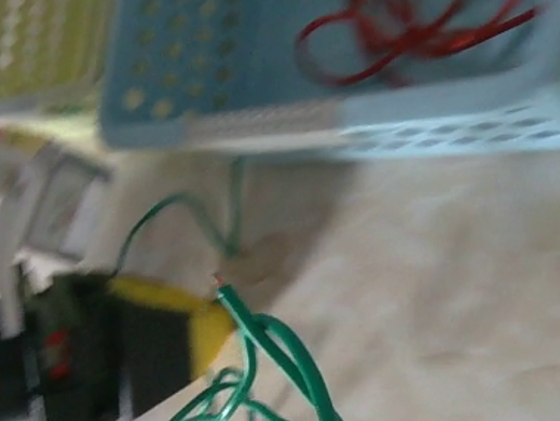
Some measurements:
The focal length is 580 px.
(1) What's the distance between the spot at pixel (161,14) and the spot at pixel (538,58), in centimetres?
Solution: Approx. 20.8cm
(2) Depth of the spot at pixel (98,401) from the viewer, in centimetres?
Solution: Approx. 26.7cm
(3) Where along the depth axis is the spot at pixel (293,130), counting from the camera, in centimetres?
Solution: Approx. 18.8cm
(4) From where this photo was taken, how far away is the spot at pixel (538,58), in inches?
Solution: Approx. 5.4in
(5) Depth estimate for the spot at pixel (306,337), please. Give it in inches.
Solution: Approx. 10.8in
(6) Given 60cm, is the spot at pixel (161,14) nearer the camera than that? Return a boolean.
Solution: True
